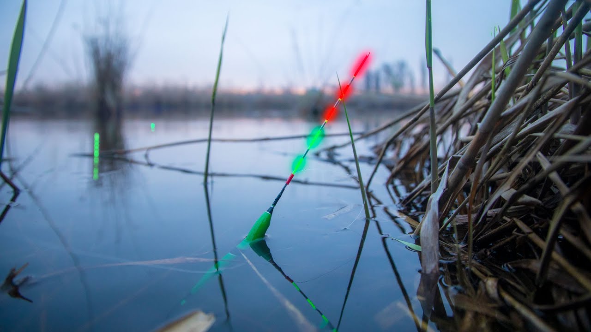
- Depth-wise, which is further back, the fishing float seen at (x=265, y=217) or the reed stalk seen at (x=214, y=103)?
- the reed stalk
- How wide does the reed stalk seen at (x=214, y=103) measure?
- about 0.5cm
